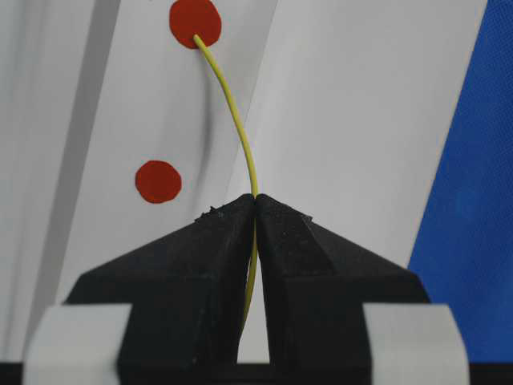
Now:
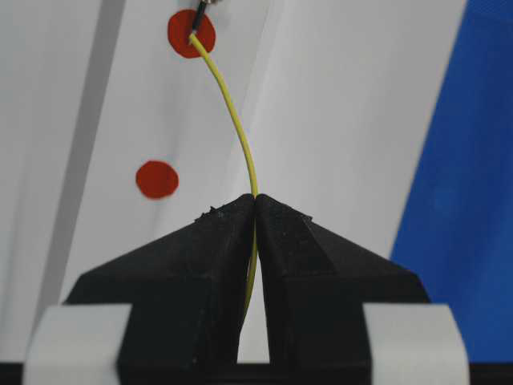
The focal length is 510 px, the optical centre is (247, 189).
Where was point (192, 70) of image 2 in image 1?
[196, 62]
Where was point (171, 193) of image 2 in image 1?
[173, 197]
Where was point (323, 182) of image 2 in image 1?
[336, 183]
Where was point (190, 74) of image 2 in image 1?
[194, 67]
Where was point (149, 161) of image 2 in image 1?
[150, 161]
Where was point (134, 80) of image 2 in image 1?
[132, 73]
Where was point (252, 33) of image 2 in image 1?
[261, 21]
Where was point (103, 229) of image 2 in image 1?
[100, 234]
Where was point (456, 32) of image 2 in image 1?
[482, 21]
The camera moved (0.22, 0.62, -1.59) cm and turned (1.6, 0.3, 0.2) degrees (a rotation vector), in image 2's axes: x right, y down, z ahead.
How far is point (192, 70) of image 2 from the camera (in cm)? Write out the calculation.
In image 1: (196, 62)
Lens distortion: small
With the camera's turn undone = (196, 62) rotated by (-1.6, -0.3, -0.2) degrees = (193, 77)
Shift in y = 77 - 70 = 7 px, too small to triangulate
Estimated depth: about 19.8 cm
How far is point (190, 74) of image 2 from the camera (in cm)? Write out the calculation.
In image 1: (194, 67)
Lens distortion: small
With the camera's turn undone = (194, 67) rotated by (-1.6, -0.3, -0.2) degrees = (191, 82)
Shift in y = 82 - 74 = 8 px, too small to triangulate
Estimated depth: about 19.8 cm
